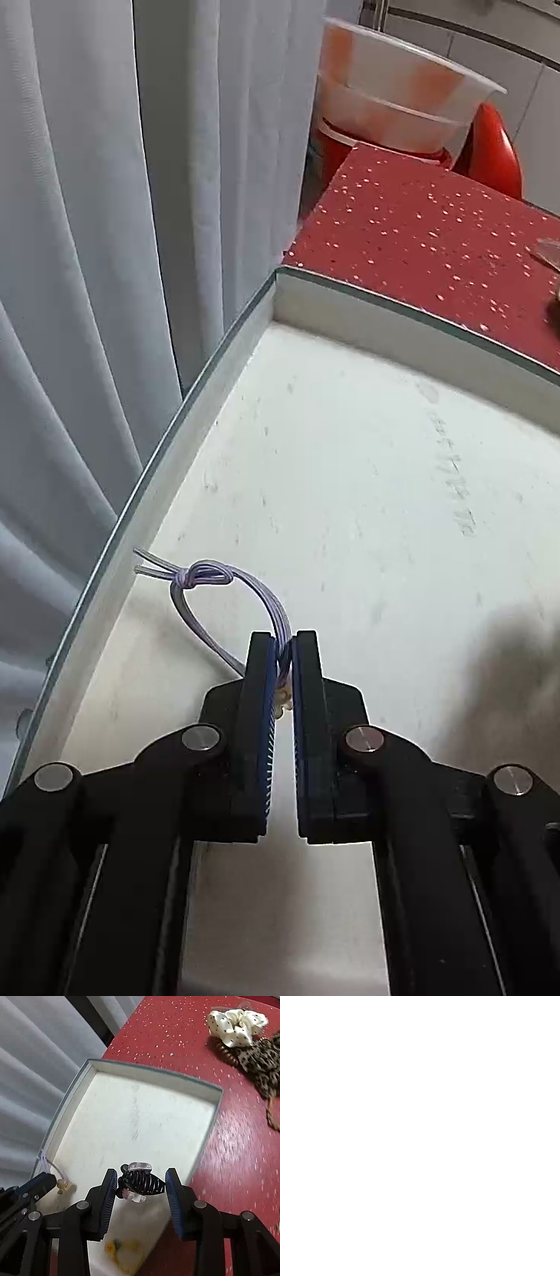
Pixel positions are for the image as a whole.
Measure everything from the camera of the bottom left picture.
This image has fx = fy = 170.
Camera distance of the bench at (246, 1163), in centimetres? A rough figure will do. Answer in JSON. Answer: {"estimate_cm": 16}
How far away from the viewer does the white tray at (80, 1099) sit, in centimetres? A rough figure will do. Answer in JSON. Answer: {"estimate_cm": 25}
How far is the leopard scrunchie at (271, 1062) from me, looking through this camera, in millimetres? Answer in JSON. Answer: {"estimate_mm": 141}
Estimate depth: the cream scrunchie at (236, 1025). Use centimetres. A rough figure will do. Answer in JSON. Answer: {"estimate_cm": 16}
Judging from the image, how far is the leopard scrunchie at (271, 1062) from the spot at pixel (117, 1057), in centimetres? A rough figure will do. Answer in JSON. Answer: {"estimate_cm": 24}
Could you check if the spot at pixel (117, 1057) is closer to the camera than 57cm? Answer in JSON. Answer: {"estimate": true}
